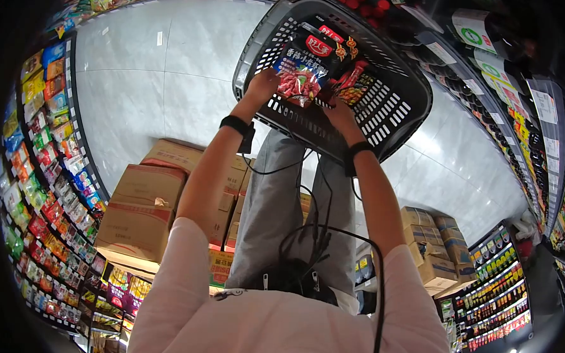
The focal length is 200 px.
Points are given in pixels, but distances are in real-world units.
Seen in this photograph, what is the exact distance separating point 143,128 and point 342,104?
4.050 ft

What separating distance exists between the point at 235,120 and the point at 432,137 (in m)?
1.180

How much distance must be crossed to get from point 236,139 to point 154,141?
110.8 cm

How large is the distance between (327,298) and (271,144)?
0.563 metres

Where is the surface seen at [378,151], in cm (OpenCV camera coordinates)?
(31.1, -8.2, 57.9)

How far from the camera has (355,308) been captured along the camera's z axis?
1.227 feet

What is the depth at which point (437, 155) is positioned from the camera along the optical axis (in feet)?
3.220

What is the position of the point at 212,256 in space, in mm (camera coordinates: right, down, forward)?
(-301, 332, 737)

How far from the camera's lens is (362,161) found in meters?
0.353

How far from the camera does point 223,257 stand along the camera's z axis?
2.412 feet

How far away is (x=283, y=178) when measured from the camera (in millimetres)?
598

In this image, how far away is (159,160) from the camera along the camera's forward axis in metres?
0.989

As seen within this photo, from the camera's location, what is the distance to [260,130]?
1.072m

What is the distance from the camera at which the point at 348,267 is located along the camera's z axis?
436 mm

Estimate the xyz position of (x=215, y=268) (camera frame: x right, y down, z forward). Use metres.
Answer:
(-0.281, 0.372, 0.701)

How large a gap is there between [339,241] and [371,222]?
19.4 centimetres

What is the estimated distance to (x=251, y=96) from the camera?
0.344 metres

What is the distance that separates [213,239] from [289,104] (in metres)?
0.607
